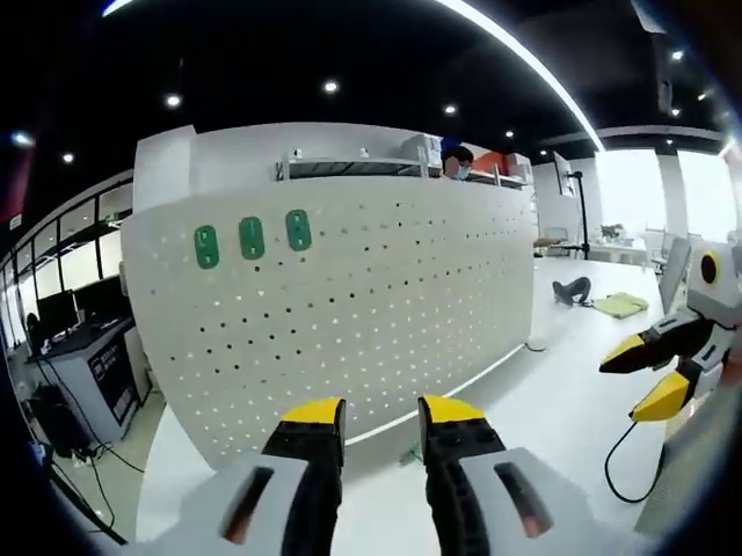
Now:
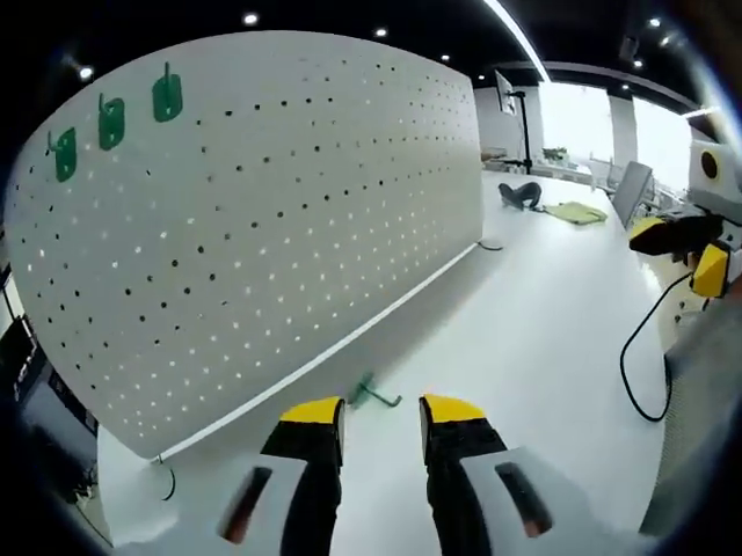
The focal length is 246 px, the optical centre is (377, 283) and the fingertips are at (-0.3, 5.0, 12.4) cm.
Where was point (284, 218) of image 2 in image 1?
[359, 320]
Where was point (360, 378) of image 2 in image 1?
[409, 447]
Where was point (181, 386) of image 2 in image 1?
[253, 419]
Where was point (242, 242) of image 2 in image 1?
[325, 331]
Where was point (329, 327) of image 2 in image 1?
[379, 400]
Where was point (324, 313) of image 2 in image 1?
[377, 391]
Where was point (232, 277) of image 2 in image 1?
[313, 354]
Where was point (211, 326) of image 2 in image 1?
[290, 384]
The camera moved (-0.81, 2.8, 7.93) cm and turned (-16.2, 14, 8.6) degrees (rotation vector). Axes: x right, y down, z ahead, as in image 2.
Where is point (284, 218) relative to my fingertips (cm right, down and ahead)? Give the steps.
In image 1: (359, 320)
Lens distortion: too large to triangulate
Estimated depth ≈ 20.6 cm
Right of the camera ≈ -8.4 cm
Down from the camera ≈ -5.9 cm
Offset = (right, down, depth) - fingertips = (-8.4, -5.9, 20.6) - (-0.3, 5.0, 12.4) = (-8.1, -10.9, 8.2) cm
Between the fingers? no
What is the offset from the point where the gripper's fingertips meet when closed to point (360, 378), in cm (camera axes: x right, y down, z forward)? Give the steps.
In image 1: (409, 447)
Lens distortion: too large to triangulate
Estimated depth ≈ 23.6 cm
Right of the camera ≈ -1.7 cm
Down from the camera ≈ 9.6 cm
Offset = (right, down, depth) - fingertips = (-1.7, 9.6, 23.6) - (-0.3, 5.0, 12.4) = (-1.4, 4.6, 11.2) cm
Between the fingers? no
